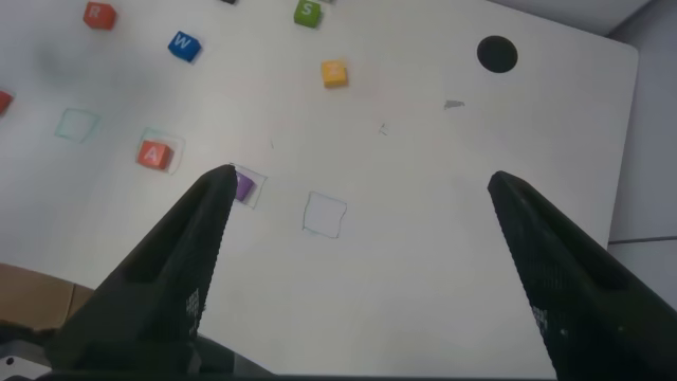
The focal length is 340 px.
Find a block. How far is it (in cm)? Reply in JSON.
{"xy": [184, 46], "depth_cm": 45.4}
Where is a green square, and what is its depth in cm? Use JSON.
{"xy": [307, 15], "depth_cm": 47.0}
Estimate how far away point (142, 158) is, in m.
0.426
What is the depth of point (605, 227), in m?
0.446
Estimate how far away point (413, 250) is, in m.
0.433
